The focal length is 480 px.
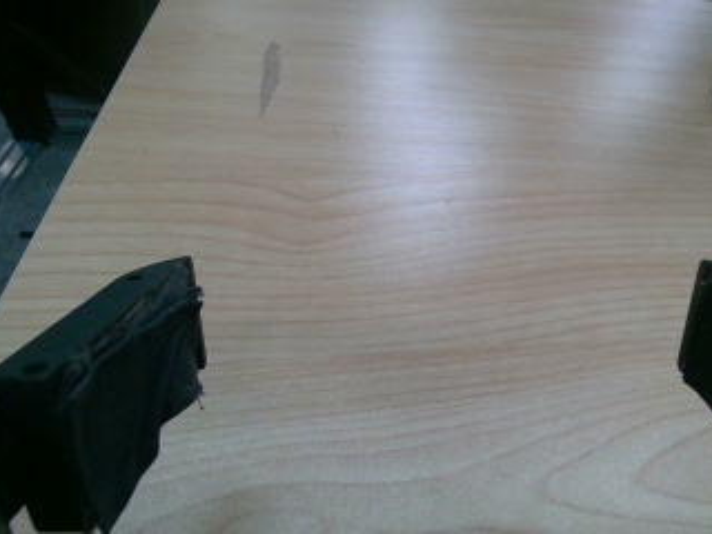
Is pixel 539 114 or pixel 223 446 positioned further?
pixel 539 114

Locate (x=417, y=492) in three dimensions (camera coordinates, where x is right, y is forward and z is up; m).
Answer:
(0.015, 0.117, -0.055)

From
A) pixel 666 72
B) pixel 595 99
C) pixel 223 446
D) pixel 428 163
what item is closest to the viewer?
pixel 223 446

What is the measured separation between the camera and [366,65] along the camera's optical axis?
0.954 ft

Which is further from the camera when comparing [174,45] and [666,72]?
[666,72]

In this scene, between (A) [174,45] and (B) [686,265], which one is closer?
(B) [686,265]

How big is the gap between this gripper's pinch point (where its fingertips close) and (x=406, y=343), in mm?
39

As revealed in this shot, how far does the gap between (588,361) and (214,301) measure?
119 millimetres

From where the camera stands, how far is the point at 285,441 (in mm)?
124

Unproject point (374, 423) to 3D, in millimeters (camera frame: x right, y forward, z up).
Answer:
(5, 129, -42)

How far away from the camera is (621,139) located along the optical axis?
0.828ft

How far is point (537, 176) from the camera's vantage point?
220mm

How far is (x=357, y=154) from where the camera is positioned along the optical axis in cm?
22.1

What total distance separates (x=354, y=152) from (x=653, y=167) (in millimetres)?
151

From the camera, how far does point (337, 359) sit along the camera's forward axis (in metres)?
0.143

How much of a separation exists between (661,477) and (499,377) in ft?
0.160

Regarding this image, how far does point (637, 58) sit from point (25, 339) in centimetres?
40.4

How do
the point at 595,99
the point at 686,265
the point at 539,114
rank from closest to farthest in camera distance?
the point at 686,265 < the point at 539,114 < the point at 595,99

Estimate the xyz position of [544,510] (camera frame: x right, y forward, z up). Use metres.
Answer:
(0.046, 0.115, -0.060)

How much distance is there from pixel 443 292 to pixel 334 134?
0.107 m

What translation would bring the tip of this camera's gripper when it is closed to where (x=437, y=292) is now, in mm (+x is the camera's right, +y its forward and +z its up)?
(10, 51, -1)

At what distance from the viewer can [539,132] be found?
25.0 cm

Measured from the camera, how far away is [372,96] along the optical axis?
262 millimetres

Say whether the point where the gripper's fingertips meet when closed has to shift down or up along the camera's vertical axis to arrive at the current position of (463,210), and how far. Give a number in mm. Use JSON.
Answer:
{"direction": "up", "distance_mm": 31}

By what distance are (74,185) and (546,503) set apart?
194 mm

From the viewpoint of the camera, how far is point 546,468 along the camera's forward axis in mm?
122

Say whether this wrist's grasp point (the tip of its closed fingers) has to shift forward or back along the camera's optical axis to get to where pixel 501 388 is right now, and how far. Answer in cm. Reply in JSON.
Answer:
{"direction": "forward", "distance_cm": 2.6}
